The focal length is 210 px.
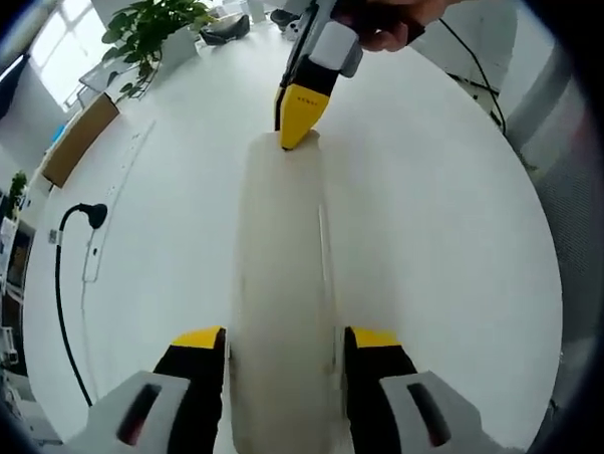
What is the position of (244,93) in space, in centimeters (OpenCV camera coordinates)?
(-8.7, -20.6, 27.3)

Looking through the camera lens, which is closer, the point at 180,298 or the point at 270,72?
the point at 180,298

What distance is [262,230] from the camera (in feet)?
0.45

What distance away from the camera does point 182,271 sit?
16.2cm

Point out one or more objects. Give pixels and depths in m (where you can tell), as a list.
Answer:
- potted plant [149, 28]
- plug [98, 216]
- white table [439, 249]: 0.144 m

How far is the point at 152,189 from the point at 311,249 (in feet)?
0.71

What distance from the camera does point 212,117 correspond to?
0.840 feet

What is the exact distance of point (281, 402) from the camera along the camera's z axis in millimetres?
87

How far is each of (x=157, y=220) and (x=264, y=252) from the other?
14.7 centimetres

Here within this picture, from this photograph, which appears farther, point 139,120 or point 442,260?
point 139,120

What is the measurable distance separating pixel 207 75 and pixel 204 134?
0.26 m

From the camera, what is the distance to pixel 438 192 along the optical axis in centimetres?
16.5

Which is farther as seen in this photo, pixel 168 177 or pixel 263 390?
pixel 168 177

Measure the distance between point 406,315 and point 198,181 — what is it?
0.23 metres

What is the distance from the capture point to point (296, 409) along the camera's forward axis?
0.09 m

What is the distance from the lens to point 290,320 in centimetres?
11.2

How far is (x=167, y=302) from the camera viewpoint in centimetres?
15.1

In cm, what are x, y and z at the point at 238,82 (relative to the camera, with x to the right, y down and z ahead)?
(-10.9, -25.3, 29.7)
